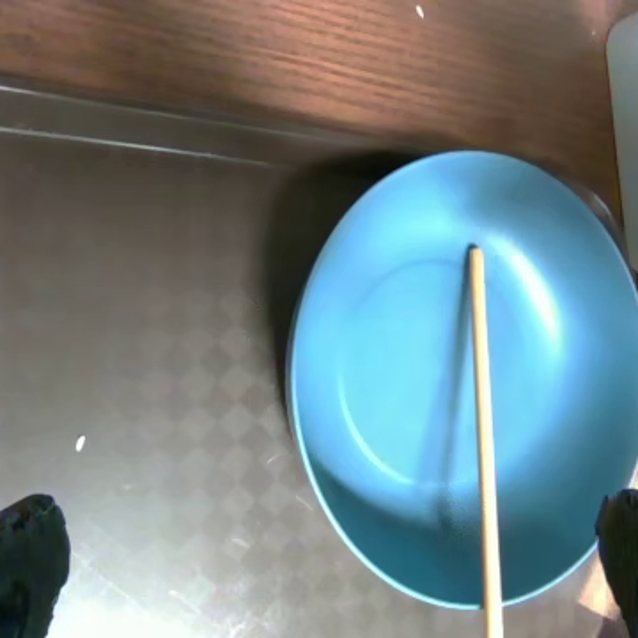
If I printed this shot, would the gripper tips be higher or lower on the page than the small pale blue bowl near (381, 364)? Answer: Lower.
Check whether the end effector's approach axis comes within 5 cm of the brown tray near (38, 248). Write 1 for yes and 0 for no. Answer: 0
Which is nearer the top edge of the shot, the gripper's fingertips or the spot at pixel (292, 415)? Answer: The spot at pixel (292, 415).
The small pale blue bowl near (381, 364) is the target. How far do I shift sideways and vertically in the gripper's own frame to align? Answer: Right by 27 mm, down by 73 mm.
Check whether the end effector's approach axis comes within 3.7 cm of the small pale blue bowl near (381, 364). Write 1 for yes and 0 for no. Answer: 0
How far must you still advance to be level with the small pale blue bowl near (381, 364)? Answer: 177 mm.
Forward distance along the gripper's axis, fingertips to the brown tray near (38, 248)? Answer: 146 mm.
